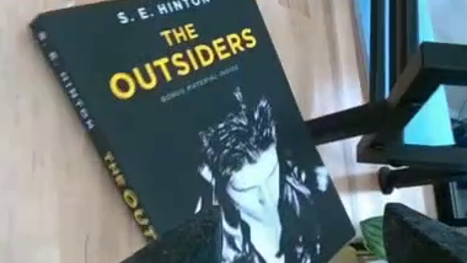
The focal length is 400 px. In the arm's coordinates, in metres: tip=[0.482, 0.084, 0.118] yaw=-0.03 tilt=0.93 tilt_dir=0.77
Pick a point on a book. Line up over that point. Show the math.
Book: pixel (204, 138)
Spot straight below the gripper: (116, 236)
Error right in the picture ≈ 0.041 m
Error up in the picture ≈ 0.058 m
Picture right, in the arm's axes = (cos(yaw), sin(yaw)) = (cos(-0.03), sin(-0.03)) = (1.000, -0.030)
Picture up, in the arm's axes = (-sin(yaw), cos(yaw)) = (0.030, 1.000)
Move = error right * picture right + error up * picture up = 0.041 * (1.000, -0.030) + 0.058 * (0.030, 1.000) = (0.043, 0.057) m
Goal = tip + move = (0.482, 0.084) + (0.043, 0.057) = (0.525, 0.141) m
Length of the move = sqrt(0.043^2 + 0.057^2) = 0.071 m
Lined up before the move (within 0.02 m)? 0.071 >= 0.02, so no
